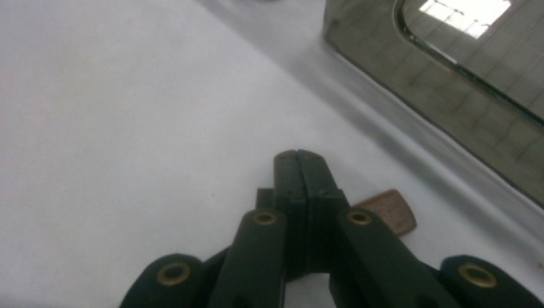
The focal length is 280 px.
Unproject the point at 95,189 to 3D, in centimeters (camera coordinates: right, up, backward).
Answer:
(-7.5, -1.5, -11.9)

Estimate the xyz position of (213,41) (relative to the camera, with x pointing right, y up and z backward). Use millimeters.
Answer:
(-29, 58, -141)

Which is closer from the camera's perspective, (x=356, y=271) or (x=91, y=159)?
(x=356, y=271)

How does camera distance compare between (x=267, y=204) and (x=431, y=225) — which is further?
(x=431, y=225)

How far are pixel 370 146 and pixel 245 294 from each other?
88 mm

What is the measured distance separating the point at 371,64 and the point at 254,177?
70 millimetres

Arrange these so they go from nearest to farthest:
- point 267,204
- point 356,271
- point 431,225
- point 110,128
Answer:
point 356,271, point 267,204, point 431,225, point 110,128

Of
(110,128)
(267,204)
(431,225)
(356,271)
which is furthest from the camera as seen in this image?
(110,128)

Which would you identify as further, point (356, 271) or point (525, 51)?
point (525, 51)

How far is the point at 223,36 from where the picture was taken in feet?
0.47

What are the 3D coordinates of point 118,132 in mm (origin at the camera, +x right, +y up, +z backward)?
(-70, 10, -127)

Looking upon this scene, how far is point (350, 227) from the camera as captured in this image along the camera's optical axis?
6.6cm

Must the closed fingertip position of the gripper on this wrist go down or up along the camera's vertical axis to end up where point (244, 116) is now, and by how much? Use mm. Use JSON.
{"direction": "up", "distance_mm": 26}

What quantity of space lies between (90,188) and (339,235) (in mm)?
107

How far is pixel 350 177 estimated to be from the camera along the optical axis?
0.11 meters

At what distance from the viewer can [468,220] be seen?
0.11 metres

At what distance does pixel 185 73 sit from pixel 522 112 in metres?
0.13

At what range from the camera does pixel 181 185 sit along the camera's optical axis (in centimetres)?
11.7

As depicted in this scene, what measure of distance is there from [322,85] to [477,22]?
0.273 ft

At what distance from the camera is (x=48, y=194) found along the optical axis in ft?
0.39

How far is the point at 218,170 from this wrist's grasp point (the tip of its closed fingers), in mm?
32

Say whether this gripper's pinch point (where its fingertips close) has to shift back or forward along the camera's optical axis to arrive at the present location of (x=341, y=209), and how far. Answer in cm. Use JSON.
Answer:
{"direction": "back", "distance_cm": 3.8}

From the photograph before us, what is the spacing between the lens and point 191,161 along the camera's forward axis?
12.0cm

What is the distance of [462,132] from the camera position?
0.350ft

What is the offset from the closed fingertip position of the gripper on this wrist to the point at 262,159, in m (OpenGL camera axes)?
(-0.013, 0.006, -0.006)

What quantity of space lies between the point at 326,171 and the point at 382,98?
0.193 ft

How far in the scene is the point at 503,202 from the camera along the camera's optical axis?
4.19 inches
